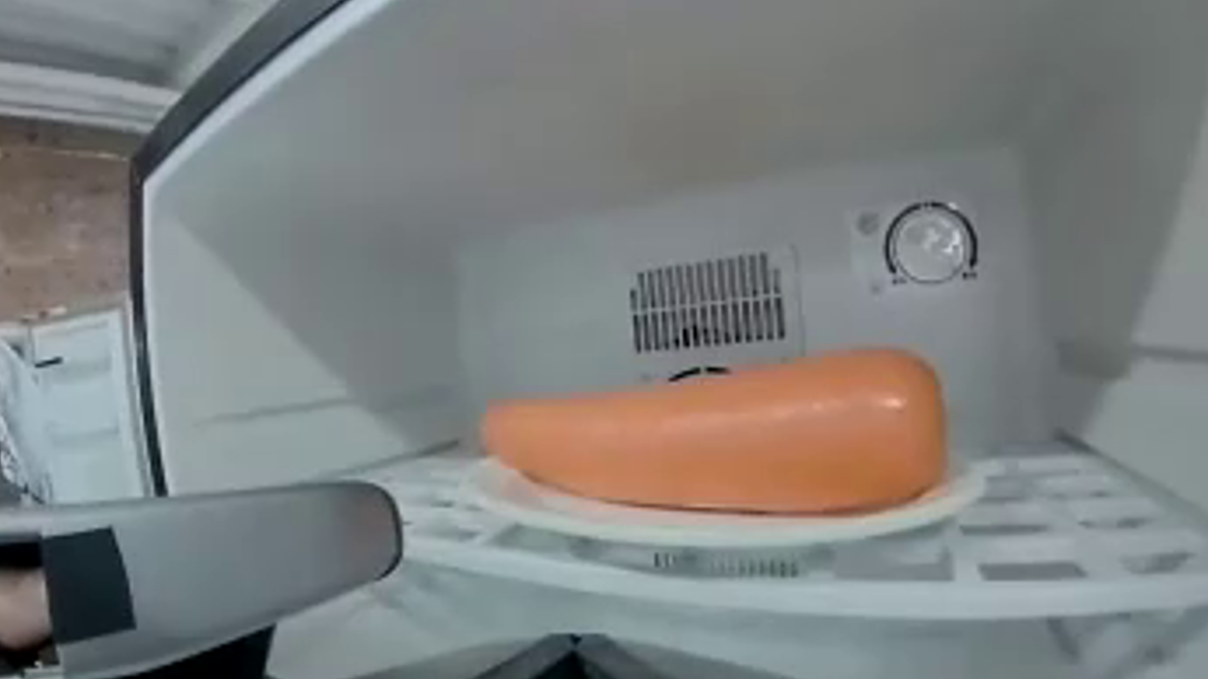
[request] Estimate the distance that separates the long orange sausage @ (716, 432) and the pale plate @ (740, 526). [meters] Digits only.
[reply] 0.029
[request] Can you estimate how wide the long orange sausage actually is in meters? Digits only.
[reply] 0.041
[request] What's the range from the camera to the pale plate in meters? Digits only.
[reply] 0.148
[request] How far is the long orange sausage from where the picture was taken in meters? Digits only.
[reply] 0.154
